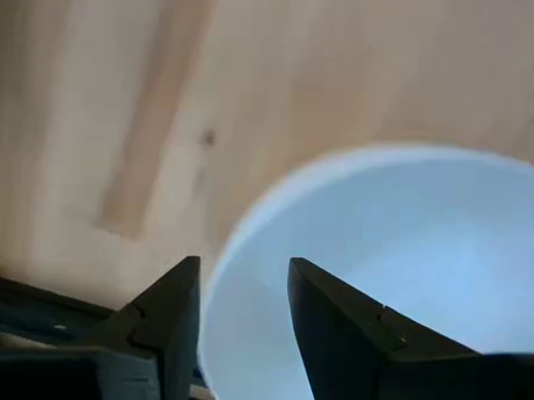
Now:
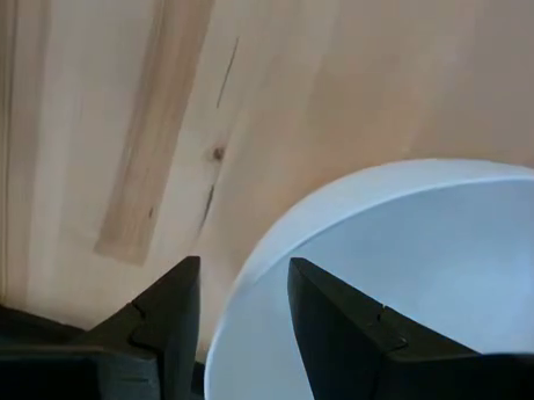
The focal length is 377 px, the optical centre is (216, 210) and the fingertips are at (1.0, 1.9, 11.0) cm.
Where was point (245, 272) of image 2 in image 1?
[231, 245]
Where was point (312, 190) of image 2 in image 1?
[290, 171]
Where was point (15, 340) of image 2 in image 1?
[17, 309]
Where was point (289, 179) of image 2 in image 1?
[270, 161]
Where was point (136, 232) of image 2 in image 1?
[133, 209]
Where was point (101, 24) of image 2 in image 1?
[110, 24]
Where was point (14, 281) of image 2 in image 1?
[15, 255]
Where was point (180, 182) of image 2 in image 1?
[175, 164]
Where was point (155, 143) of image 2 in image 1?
[154, 129]
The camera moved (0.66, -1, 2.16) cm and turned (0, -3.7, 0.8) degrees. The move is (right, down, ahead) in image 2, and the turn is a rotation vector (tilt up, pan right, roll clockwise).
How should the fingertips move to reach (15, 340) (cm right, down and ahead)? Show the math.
Same point in image 1: (17, 309)
Lens distortion: small
With the camera's turn undone = (17, 309) rotated by (0, 3.7, -0.8) degrees = (48, 308)
Shift in x = 48 − 15 = 33 px
Pixels from centre = 48 − 216 = -168 px
Depth = (focal length × move right − pixels from centre × move ahead) ÷ shift = (377 × 0.66 − (-168) × 2.16) ÷ 33 = (248.82 − (-362.88)) ÷ 33 = 611.7 ÷ 33 = 18.5 cm
Right of the camera = (x − centre x) × depth ÷ focal length = (15 − 216) × 18.5 ÷ 377 = -9.9 cm
Down from the camera = (y − centre y) × depth ÷ focal length = (340 − 210) × 18.5 ÷ 377 = 6.4 cm
Offset = (right, down, depth) − fingertips = (-9.9, 6.4, 18.5) − (1.0, 1.9, 11.0) = (-10.9, 4.5, 7.5) cm
Between the fingers? no
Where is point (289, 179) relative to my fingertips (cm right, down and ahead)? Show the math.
Same point in image 1: (270, 161)
Lens distortion: small
With the camera's turn undone = (270, 161) rotated by (0, 3.7, -0.8) degrees = (294, 160)
Shift in y = 160 − 179 = -19 px
Pixels from centre = 160 − 210 = -50 px
Depth = (focal length × move down − pixels from centre × move ahead) ÷ shift = (377 × (-1) − (-50) × 2.16) ÷ (-19) = (-377 − (-108)) ÷ (-19) = -269 ÷ (-19) = 14.2 cm
Right of the camera = (x − centre x) × depth ÷ focal length = (289 − 216) × 14.2 ÷ 377 = 2.7 cm
Down from the camera = (y − centre y) × depth ÷ focal length = (179 − 210) × 14.2 ÷ 377 = -1.2 cm
Offset = (right, down, depth) − fingertips = (2.7, -1.2, 14.2) − (1.0, 1.9, 11.0) = (1.7, -3.1, 3.2) cm
Between the fingers? no
